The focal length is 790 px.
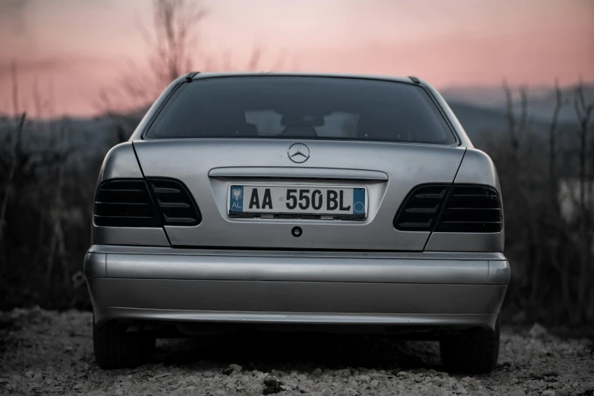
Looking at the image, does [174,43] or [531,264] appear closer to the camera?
[531,264]

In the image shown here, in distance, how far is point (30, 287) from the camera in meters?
8.31

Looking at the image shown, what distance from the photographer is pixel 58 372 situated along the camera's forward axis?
4.41m

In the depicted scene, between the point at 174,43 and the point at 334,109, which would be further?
the point at 174,43

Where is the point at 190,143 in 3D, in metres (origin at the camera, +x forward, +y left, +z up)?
(3.60, 0.49, 0.25)

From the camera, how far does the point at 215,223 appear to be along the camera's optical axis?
11.3 ft

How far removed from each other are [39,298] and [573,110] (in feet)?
19.7

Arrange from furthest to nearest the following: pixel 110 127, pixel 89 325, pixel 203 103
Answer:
pixel 110 127
pixel 89 325
pixel 203 103

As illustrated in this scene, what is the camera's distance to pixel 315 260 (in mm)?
3402

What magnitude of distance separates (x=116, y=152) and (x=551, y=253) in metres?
7.78

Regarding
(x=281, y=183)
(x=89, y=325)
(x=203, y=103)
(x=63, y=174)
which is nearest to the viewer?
(x=281, y=183)

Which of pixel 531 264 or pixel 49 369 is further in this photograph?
pixel 531 264

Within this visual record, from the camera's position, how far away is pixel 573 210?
30.6ft

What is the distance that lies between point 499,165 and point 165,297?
35.1ft

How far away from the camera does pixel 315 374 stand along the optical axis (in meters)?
3.86

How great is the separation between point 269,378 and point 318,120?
56.2 inches

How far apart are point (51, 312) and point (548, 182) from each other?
6.30 m

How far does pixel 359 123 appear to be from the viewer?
4148 mm

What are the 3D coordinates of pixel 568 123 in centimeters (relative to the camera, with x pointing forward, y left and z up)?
(877, -301, 83)

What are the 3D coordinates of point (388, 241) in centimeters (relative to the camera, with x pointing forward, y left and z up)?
(347, -40, -19)

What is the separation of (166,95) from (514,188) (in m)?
8.16

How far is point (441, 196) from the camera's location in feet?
11.6

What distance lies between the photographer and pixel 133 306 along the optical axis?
3537 millimetres
